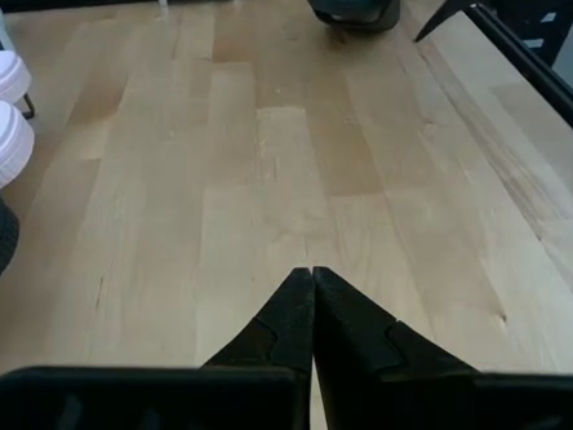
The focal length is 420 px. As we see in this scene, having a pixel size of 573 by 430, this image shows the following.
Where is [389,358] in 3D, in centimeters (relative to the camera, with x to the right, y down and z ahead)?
(1.5, 2.1, 6.2)

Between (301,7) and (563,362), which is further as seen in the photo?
(301,7)

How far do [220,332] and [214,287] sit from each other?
3.3 centimetres

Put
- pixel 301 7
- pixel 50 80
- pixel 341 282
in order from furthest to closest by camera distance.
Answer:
pixel 301 7 > pixel 50 80 > pixel 341 282

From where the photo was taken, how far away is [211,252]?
0.29m

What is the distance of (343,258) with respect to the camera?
0.942 feet

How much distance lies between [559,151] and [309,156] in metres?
0.21

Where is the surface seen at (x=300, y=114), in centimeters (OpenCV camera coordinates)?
(1.3, -9.8, 40.7)

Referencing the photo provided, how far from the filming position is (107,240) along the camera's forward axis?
0.30 m

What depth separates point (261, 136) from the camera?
1.258 ft

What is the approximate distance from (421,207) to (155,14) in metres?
0.48

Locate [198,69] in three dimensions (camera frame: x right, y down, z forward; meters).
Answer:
(-0.101, -0.166, 0.473)

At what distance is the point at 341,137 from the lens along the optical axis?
381mm

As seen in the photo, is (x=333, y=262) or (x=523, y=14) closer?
(x=333, y=262)

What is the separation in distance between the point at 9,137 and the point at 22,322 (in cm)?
11.9

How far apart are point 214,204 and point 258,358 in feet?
0.89

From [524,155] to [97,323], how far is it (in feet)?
1.16

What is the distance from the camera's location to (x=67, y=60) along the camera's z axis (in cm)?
49.9

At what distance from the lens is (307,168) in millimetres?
352

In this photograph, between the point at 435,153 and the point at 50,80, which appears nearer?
the point at 435,153

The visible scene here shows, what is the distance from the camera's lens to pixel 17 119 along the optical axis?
27.7 centimetres

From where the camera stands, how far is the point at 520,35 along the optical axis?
70.3cm

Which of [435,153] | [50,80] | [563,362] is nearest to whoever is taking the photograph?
[563,362]
